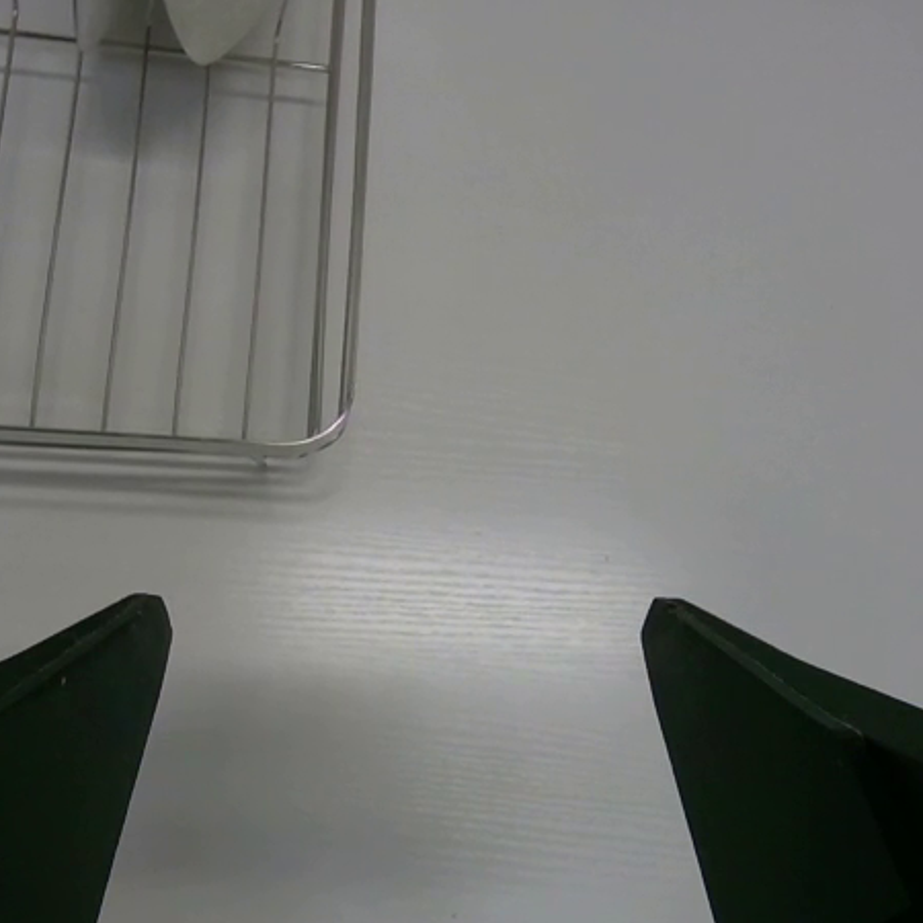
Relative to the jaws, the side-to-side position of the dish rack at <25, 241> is 17.6 cm left.
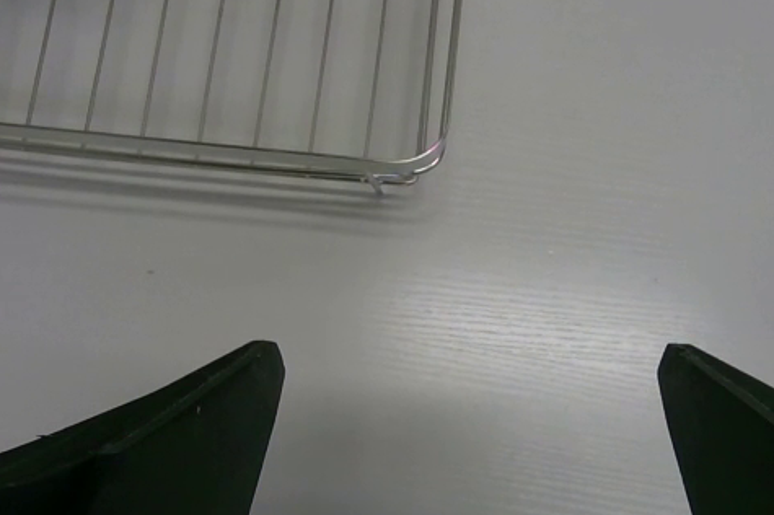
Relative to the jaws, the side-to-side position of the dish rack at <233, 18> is 13.8 cm left.
